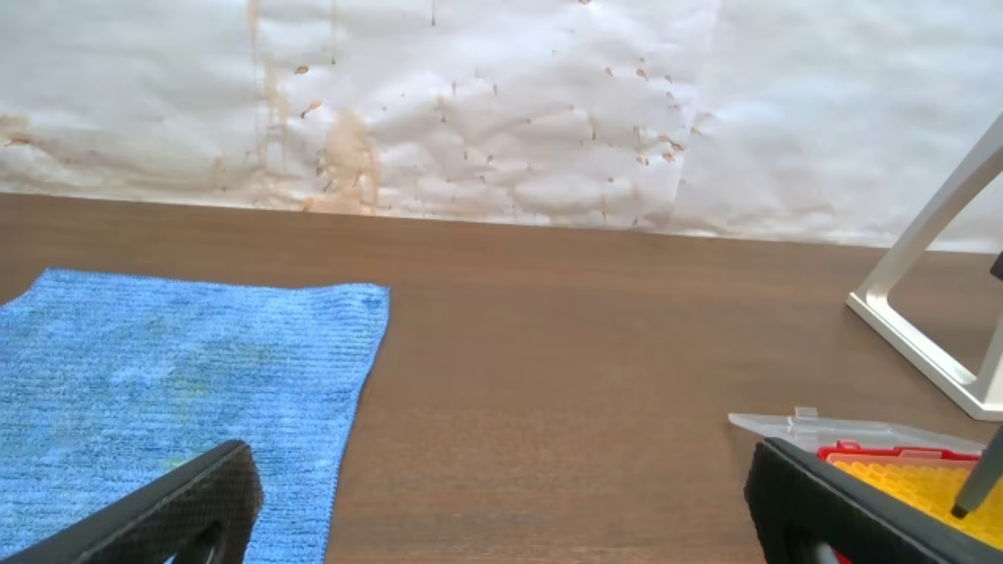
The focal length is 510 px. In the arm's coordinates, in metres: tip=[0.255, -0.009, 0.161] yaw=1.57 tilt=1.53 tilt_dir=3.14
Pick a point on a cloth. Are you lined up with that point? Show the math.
Cloth: pixel (173, 390)
Spot straight below the gripper: below the picture
Offset right in the picture ≈ -0.204 m
Offset up in the picture ≈ 0.174 m
Picture right, in the arm's axes = (cos(yaw), sin(yaw)) = (cos(1.57), sin(1.57)) = (0.001, 1.000)
Picture up, in the arm's axes = (-sin(yaw), cos(yaw)) = (-1.000, 0.001)
Move = offset right × picture right + offset up × picture up = -0.204 × (0.001, 1.000) + 0.174 × (-1.000, 0.001) = (-0.174, -0.204) m
Goal = tip + move = (0.255, -0.009) + (-0.174, -0.204) = (0.081, -0.213) m
Length of the move = √((-0.174)² + (-0.204)²) = 0.268 m
Lined up (within 0.02 m)? 0.268 ≥ 0.02, so no
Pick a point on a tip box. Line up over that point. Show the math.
Tip box: pixel (900, 459)
Spot straight below the gripper: below the picture
Offset right in the picture ≈ 0.221 m
Offset up in the picture ≈ 0.135 m
Picture right, in the arm's axes = (cos(yaw), sin(yaw)) = (cos(1.57), sin(1.57)) = (0.001, 1.000)
Picture up, in the arm's axes = (-sin(yaw), cos(yaw)) = (-1.000, 0.001)
Move = offset right × picture right + offset up × picture up = 0.221 × (0.001, 1.000) + 0.135 × (-1.000, 0.001) = (-0.135, 0.221) m
Goal = tip + move = (0.255, -0.009) + (-0.135, 0.221) = (0.120, 0.212) m
Length of the move = √((-0.135)² + 0.221²) = 0.259 m
Lined up to begin with (within 0.02 m)? 0.259 ≥ 0.02, so no
